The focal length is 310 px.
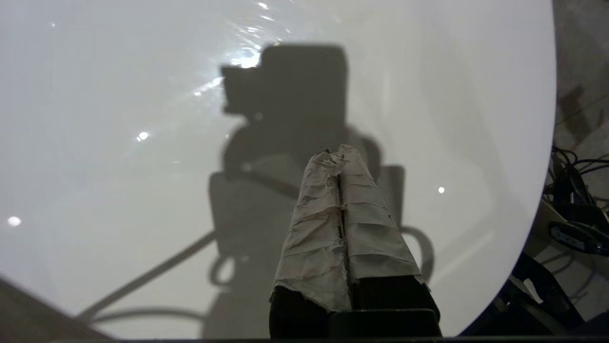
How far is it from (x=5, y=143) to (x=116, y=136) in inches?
2.49

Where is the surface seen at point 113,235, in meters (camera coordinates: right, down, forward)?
(-0.129, 0.040, 0.204)

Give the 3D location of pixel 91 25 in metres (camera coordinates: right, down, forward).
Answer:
(-0.120, -0.083, 0.170)

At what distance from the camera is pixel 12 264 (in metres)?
0.20

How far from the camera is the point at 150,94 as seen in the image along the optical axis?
185 millimetres

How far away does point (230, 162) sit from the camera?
0.20 metres

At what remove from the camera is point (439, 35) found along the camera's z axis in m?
0.20

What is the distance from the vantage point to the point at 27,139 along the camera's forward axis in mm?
183

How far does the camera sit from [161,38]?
178 millimetres

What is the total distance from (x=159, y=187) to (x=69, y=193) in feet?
0.18

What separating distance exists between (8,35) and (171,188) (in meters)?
0.12

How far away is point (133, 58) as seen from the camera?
0.18 m

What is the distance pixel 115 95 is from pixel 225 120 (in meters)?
0.07

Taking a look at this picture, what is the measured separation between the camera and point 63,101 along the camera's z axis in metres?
0.18

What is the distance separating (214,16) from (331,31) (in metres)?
0.07

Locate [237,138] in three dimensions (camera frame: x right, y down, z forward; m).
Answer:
(-0.044, -0.023, 0.199)

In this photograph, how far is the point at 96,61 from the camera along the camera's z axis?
175 mm

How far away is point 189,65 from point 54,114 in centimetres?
8.4
